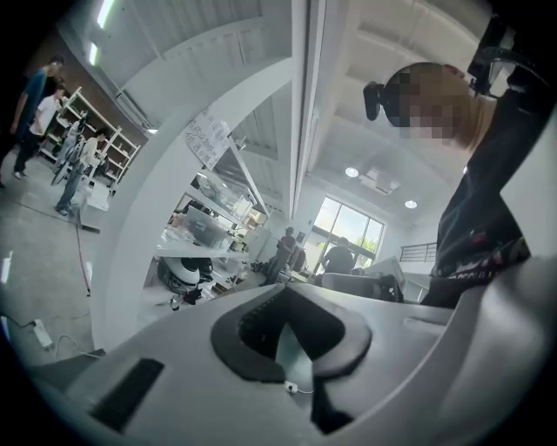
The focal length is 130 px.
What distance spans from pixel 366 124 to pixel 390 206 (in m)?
4.01

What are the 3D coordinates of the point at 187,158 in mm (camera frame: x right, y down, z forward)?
(-433, -289, 500)

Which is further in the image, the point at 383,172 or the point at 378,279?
the point at 383,172

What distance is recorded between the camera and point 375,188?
4932mm

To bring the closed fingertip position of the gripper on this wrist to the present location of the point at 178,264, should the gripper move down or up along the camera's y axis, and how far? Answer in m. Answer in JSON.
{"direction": "down", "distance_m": 0.323}

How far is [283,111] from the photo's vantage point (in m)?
1.23

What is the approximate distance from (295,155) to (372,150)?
11.902 feet

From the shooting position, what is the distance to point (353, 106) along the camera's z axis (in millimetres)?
2815

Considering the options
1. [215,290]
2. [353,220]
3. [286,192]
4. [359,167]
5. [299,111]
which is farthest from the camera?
[353,220]

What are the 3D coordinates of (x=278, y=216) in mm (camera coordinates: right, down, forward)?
(-100, -214, 5856)

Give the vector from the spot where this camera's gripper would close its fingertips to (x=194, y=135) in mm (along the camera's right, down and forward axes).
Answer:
(-397, -440, 356)

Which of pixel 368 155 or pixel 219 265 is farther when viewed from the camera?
pixel 368 155

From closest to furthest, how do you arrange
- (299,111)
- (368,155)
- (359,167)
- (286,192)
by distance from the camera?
(299,111) < (286,192) < (368,155) < (359,167)

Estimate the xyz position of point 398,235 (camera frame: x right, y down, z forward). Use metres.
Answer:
(6.000, 0.741, 5.425)

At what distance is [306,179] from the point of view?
6327mm

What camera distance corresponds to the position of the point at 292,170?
8.195 ft

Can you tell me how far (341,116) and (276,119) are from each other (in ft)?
11.27

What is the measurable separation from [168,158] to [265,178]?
136.39 inches

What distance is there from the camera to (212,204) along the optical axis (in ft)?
3.15

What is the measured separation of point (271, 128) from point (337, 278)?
2.39m

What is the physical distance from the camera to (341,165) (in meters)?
5.09

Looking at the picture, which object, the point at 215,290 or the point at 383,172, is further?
the point at 383,172

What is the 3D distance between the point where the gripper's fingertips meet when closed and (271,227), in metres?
5.68

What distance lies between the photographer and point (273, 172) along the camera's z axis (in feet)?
10.47

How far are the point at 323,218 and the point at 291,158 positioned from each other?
4351mm

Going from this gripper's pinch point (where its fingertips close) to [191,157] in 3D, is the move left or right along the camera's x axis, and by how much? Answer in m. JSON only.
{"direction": "left", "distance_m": 0.431}

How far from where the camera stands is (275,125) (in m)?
1.49
